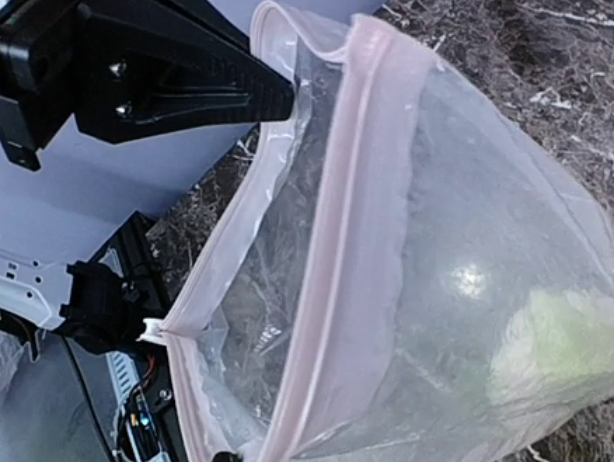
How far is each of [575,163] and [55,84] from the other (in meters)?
0.42

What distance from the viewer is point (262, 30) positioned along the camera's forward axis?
16.0 cm

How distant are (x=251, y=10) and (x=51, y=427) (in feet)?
2.14

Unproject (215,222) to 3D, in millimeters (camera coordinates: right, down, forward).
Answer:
(-116, -11, 601)

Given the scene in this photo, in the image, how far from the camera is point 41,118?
0.15 m

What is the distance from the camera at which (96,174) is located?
635mm

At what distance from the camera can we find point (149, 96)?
17.8cm

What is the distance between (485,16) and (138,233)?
0.56 m

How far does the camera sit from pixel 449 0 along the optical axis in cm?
55.4

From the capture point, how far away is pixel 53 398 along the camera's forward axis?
617mm

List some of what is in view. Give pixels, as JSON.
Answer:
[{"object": "zipper", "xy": [318, 319]}, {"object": "white cauliflower", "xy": [562, 339]}]

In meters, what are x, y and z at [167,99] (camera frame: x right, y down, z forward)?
(-0.054, -0.052, 0.178)

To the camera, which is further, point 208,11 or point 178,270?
point 178,270

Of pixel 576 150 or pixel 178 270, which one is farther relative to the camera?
pixel 178 270

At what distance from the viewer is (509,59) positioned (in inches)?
18.63

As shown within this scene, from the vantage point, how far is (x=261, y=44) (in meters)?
0.16

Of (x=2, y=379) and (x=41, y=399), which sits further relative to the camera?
(x=2, y=379)

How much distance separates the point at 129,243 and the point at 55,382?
0.25 meters
